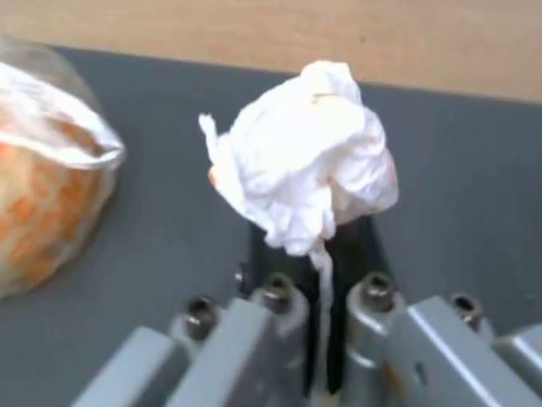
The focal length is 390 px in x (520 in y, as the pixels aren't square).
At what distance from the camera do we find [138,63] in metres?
0.277

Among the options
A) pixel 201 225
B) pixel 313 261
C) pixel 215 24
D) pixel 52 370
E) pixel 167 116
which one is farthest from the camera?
pixel 215 24

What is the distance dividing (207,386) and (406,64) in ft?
0.877

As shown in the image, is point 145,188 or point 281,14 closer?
point 145,188

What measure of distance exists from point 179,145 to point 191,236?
5.4 cm

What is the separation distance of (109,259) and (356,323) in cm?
13.5

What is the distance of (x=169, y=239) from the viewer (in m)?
0.195

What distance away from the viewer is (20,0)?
1.070 feet

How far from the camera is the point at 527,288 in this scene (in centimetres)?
18.6

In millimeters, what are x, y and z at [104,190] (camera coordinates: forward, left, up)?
(199, 86, 5)

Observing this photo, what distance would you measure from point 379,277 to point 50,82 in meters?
0.148

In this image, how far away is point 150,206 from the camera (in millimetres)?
206

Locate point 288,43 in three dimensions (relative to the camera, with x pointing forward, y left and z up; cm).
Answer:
(30.1, -1.3, 9.3)

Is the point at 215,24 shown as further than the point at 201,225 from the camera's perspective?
Yes

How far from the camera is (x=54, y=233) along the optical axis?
0.587 feet

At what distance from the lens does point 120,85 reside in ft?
0.860

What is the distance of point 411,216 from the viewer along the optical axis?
207 mm

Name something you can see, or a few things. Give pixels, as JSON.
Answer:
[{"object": "crumpled tissue", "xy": [309, 155]}]
